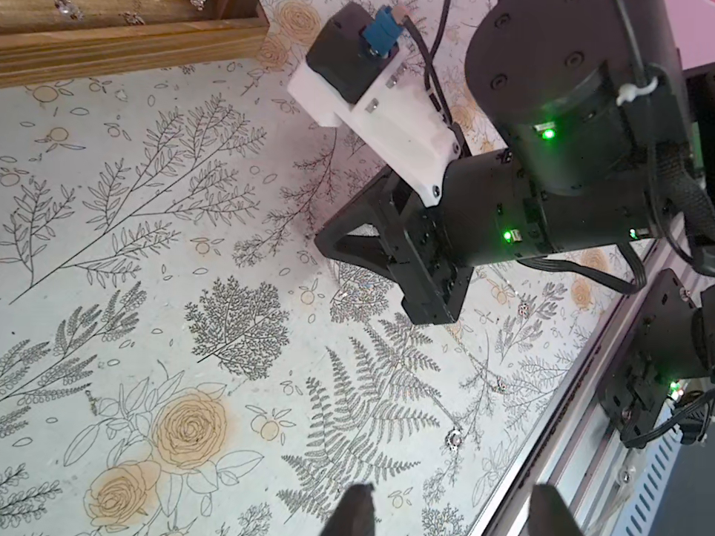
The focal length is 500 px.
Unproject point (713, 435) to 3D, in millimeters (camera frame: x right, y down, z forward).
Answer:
(381, 170, 481)

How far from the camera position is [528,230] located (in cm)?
23.4

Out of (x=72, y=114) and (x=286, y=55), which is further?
(x=286, y=55)

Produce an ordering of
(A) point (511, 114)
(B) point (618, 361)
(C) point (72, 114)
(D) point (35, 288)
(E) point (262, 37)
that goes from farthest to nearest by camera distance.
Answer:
(B) point (618, 361) → (E) point (262, 37) → (C) point (72, 114) → (D) point (35, 288) → (A) point (511, 114)

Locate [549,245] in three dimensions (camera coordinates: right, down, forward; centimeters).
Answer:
(9.5, -1.0, 23.0)

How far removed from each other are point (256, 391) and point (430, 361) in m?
0.123

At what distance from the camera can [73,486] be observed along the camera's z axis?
0.960 feet

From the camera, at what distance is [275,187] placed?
1.178 ft

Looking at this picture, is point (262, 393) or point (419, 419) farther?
point (419, 419)

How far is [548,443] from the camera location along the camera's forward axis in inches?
15.83

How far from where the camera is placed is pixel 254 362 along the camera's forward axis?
0.333 m

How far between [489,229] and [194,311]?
183 millimetres

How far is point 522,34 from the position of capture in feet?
0.567

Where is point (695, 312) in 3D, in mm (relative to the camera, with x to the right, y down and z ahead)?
(325, 42, 427)

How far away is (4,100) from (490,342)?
0.345 metres

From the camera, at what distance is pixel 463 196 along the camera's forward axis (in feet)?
0.836

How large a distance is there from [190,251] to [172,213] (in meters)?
0.024

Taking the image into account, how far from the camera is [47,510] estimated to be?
288 millimetres

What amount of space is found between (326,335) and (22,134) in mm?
201

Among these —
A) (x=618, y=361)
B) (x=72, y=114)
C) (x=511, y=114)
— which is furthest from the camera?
(x=618, y=361)

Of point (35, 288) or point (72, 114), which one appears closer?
point (35, 288)

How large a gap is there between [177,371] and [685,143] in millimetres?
285

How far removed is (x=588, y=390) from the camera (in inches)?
16.86
